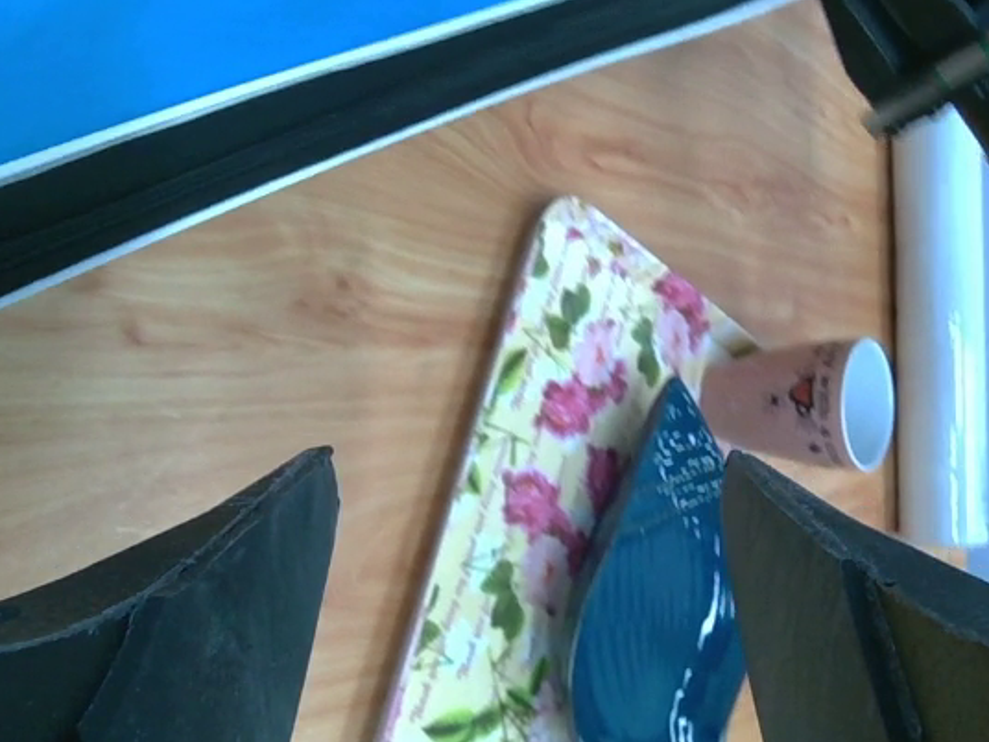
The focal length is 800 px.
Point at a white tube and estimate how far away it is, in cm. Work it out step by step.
Location: (936, 154)
Opposite edges: (898, 329), (985, 328)
Span in the image = √((985 - 898)² + (329 - 328)²) = 87 px
Physical span ≈ 6.5 cm
Distance = focal length · physical span / span in the image = 800 · 6.5 / 87 = 59.8 cm
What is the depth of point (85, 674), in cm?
6.5
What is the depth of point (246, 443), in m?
0.28
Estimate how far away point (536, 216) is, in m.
0.37
